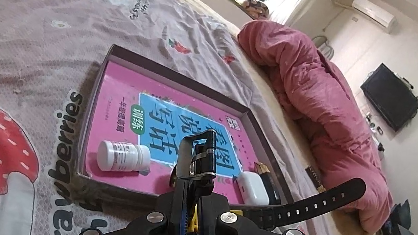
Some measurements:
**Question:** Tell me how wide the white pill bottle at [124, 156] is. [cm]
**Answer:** 2.6 centimetres.

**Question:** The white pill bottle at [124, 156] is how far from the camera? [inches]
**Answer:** 6.8 inches.

